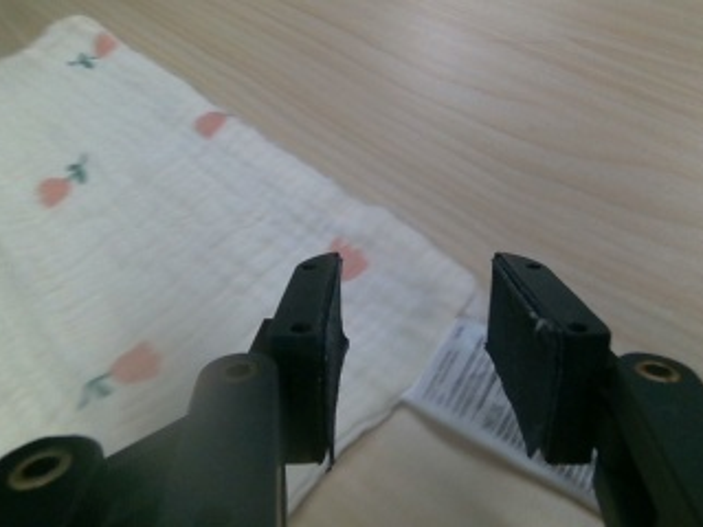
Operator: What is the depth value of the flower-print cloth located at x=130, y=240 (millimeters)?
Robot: About 191 millimeters
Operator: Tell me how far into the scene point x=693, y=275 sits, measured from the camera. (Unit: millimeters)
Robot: About 149 millimeters
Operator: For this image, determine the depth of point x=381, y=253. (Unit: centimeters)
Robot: About 17.0 centimeters
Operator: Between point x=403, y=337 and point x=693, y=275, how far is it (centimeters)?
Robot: About 9.6 centimeters
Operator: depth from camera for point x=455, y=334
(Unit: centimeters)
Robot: About 15.0 centimeters
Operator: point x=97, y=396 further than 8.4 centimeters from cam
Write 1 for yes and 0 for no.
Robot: 1
